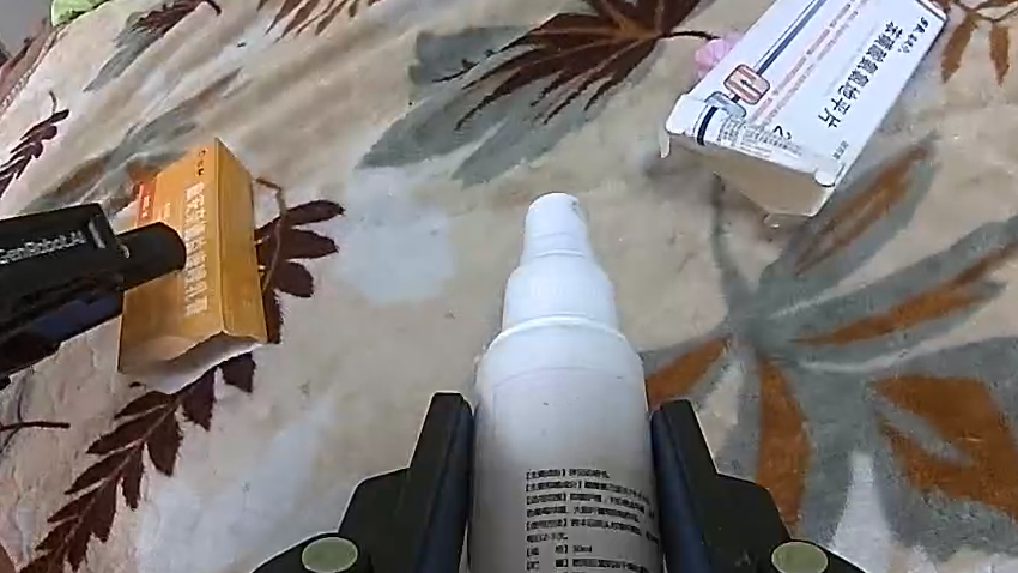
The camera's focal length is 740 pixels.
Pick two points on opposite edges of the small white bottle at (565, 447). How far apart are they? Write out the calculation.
Actual span: about 2.6 cm
Edge pixels: (475, 456), (648, 440)
Span in the image = sqrt((648 - 475)^2 + (456 - 440)^2) = 174 px
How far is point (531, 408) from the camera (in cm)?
10.8
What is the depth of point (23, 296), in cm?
14.4
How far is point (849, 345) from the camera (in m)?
0.178
